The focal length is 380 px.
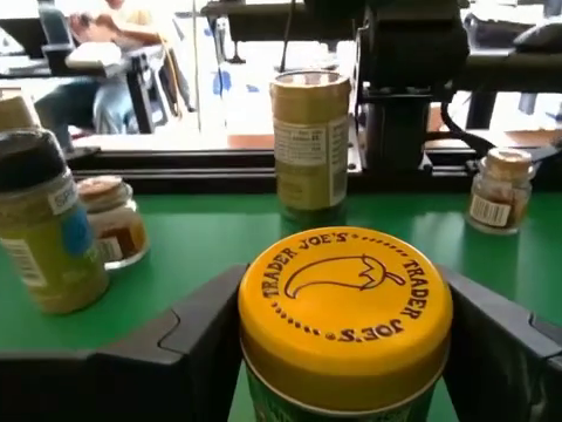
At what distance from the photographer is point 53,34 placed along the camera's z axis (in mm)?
1504

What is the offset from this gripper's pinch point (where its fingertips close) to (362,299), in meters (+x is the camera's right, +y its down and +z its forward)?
(0.000, -0.001, -0.029)

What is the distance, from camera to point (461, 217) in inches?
11.79

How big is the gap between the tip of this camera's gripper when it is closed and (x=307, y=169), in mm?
178

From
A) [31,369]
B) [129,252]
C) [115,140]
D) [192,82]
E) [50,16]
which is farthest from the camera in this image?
[192,82]

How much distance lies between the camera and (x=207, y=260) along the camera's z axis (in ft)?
0.908

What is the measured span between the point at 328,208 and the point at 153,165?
21.0 cm

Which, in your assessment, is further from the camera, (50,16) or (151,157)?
(50,16)

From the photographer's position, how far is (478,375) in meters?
0.073

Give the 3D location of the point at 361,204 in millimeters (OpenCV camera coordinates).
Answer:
(70, -6, 328)

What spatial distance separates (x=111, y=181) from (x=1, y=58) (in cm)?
189.0

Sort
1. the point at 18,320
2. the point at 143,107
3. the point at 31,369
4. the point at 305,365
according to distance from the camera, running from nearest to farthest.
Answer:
the point at 31,369 < the point at 305,365 < the point at 18,320 < the point at 143,107

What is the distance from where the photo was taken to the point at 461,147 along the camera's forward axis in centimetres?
37.9

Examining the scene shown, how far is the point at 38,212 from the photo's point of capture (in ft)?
0.689

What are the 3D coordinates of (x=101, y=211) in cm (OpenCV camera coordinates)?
(-11.7, 0.0, 25.5)

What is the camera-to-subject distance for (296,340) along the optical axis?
0.072 meters

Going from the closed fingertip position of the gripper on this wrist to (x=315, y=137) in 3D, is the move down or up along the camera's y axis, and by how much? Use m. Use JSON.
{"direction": "up", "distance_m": 0.072}

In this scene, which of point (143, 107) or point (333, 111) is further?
point (143, 107)

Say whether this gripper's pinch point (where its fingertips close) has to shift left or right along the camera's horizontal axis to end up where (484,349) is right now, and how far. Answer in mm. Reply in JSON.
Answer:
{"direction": "right", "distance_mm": 22}

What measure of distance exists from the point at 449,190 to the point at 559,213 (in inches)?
3.48

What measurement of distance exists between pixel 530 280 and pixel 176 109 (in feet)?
7.165

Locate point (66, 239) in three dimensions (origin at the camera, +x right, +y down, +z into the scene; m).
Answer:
(-0.122, 0.016, 0.224)

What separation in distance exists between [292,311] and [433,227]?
244mm

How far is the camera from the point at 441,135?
0.386m

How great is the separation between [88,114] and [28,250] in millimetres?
2153

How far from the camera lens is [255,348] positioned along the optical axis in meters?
0.076

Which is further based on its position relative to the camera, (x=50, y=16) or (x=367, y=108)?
(x=50, y=16)
